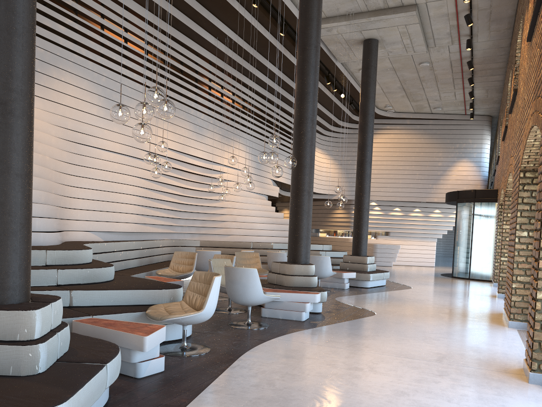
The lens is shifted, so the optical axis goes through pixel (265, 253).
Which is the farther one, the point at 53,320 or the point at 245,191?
the point at 245,191

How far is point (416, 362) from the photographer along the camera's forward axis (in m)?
4.55

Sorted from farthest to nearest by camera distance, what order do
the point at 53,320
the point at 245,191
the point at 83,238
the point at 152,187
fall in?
the point at 245,191 > the point at 152,187 > the point at 83,238 > the point at 53,320

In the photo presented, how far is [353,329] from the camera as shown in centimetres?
597

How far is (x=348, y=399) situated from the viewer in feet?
11.3

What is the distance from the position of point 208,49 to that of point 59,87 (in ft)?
15.2

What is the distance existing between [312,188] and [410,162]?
1266cm

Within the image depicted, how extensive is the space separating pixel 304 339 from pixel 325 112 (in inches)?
522

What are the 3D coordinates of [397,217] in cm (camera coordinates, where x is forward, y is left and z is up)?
(1989, -563, 155)

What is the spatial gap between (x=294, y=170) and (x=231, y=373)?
4.40 m

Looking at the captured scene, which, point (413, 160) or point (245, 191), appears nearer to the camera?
point (245, 191)

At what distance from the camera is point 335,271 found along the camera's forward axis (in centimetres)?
1076

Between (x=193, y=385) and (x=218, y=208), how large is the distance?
29.6 ft

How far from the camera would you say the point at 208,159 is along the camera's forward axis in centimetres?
1136

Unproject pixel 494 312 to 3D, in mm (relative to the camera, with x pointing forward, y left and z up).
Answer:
(8001, -3927, -999)

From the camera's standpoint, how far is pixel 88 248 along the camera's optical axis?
5617 mm

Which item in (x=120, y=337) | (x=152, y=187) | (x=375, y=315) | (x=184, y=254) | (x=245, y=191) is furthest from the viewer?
(x=245, y=191)

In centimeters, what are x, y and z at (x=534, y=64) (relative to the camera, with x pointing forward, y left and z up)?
(551, -318, 224)

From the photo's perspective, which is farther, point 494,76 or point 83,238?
point 494,76

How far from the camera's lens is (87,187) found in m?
7.90

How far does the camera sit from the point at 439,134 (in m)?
18.6

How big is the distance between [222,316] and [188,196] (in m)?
5.69

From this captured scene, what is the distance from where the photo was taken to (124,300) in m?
4.81
